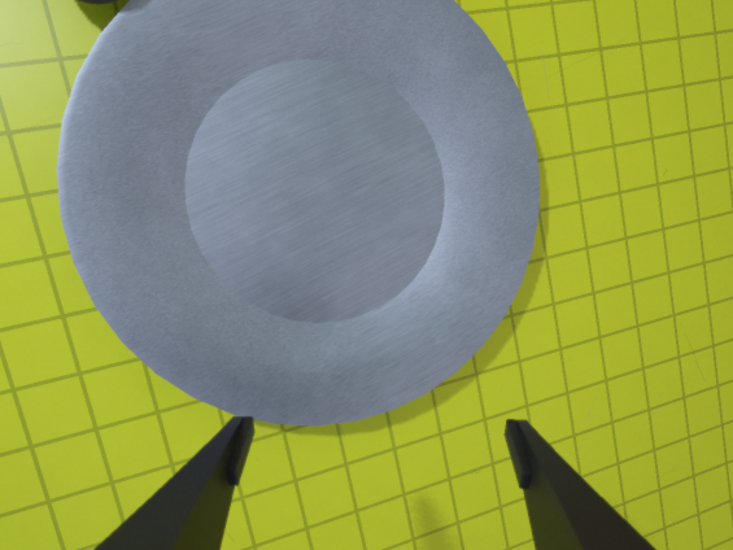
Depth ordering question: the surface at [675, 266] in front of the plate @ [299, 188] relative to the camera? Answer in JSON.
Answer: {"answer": false}
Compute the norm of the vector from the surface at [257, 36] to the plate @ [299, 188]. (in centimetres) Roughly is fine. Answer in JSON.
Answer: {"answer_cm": 7}
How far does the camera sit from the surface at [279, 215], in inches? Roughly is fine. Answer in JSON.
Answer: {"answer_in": 10}
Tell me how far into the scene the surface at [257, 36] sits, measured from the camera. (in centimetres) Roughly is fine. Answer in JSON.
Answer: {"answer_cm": 23}
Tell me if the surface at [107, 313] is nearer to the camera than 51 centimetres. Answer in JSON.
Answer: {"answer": true}
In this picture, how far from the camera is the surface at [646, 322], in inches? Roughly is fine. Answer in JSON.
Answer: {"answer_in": 12}
